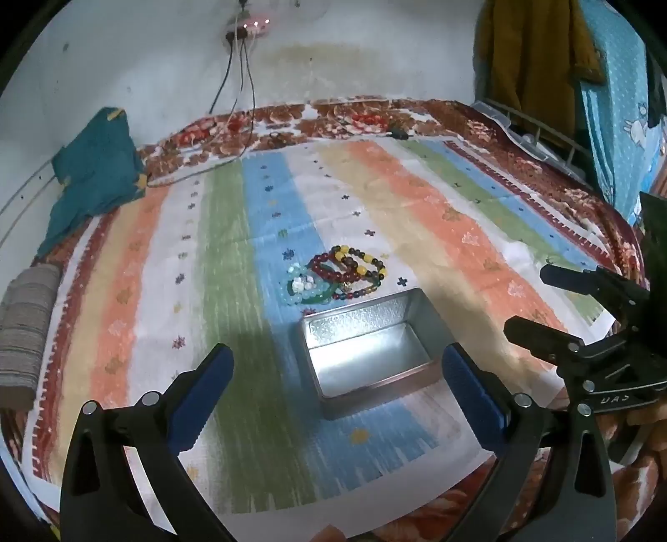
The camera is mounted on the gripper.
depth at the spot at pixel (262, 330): 31.0 cm.
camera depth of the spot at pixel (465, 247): 43.1 cm.
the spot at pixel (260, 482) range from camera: 18.0 cm.
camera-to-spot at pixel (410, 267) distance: 39.0 cm.
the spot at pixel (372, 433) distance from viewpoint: 21.5 cm.
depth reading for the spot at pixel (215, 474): 17.9 cm.
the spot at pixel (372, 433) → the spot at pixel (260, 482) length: 12.3 cm.
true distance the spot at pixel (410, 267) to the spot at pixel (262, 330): 23.8 cm.
